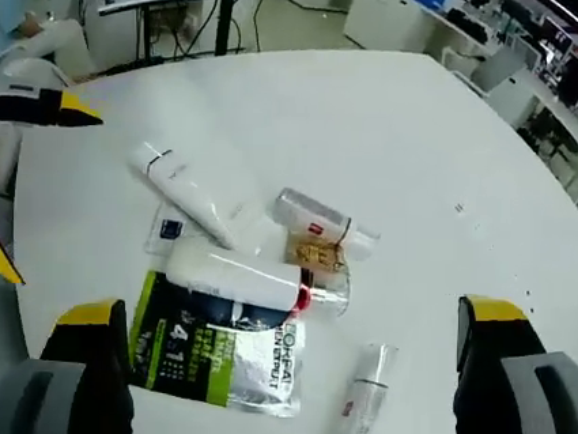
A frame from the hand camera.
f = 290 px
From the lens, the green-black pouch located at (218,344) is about 9.2 inches away.
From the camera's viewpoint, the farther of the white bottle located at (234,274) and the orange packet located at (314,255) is the orange packet.
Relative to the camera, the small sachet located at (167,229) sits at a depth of 11.2 inches.
